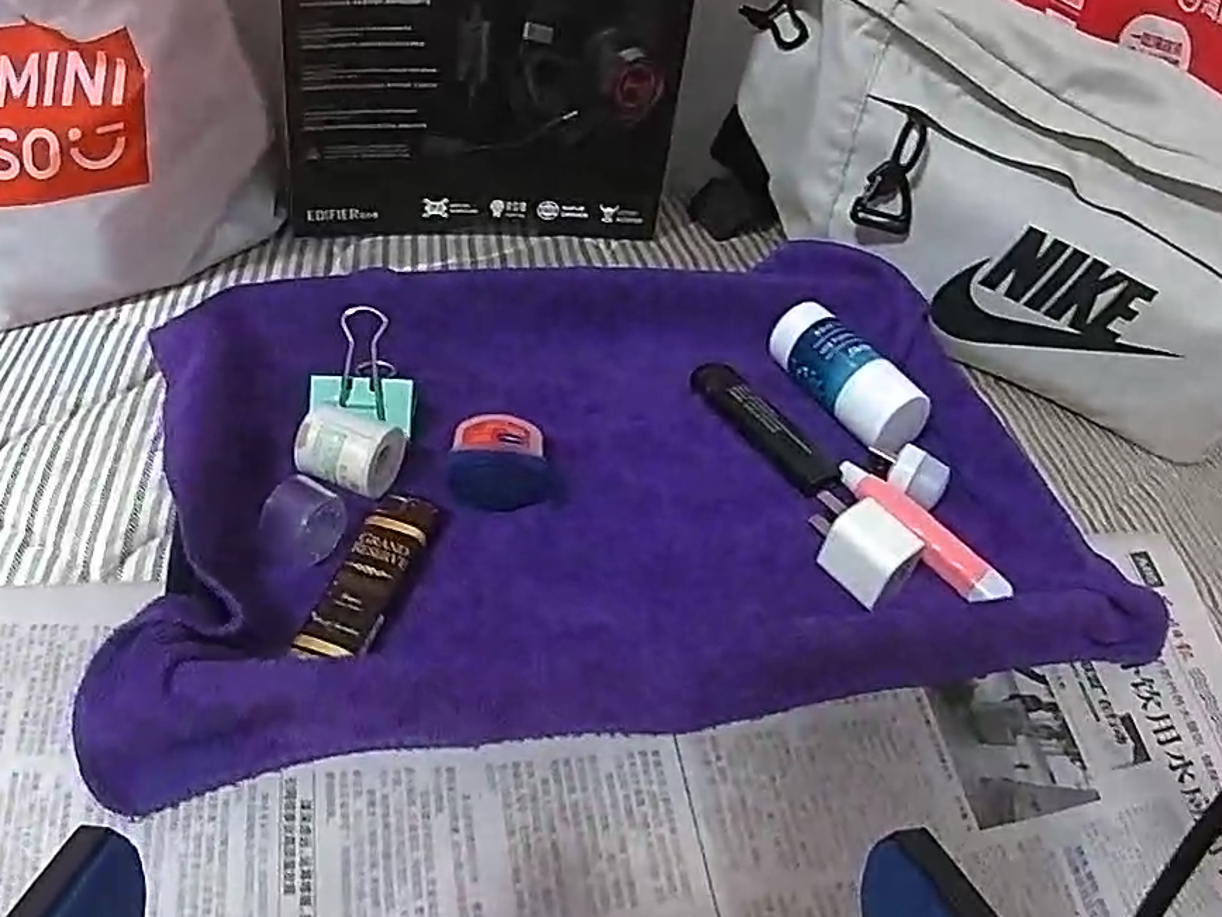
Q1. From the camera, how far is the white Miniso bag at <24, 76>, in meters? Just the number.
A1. 0.29

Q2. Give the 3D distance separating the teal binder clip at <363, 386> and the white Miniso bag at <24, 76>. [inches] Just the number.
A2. 8

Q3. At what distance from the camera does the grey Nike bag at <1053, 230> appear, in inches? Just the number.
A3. 13

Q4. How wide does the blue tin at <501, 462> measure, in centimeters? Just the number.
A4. 4

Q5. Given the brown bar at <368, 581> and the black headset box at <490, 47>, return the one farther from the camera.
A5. black headset box

